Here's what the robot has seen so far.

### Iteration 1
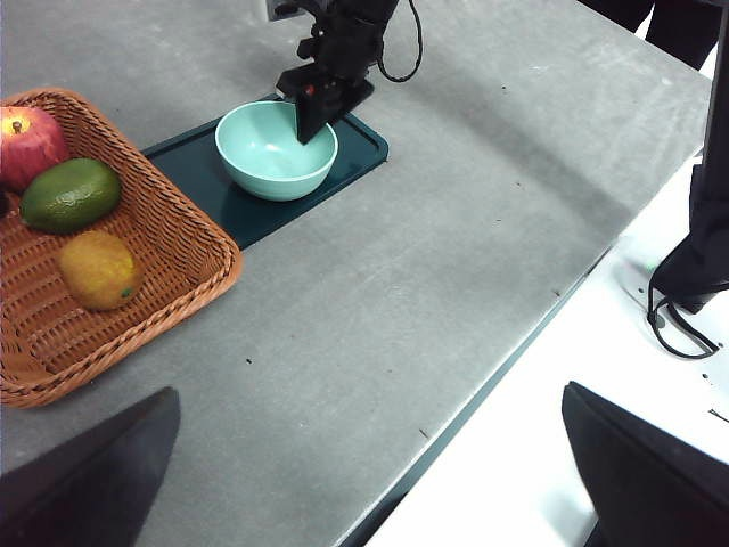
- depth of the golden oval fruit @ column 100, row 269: 399 mm
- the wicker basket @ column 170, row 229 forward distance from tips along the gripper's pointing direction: 334 mm

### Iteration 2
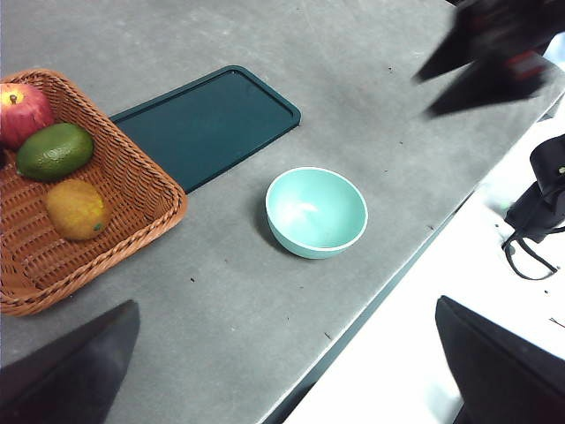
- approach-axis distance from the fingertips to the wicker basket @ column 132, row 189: 335 mm
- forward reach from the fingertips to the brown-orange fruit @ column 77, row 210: 270 mm
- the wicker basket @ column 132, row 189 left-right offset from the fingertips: 180 mm left
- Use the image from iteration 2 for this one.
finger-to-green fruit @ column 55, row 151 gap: 415 mm
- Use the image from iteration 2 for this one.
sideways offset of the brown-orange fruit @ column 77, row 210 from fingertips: 211 mm left
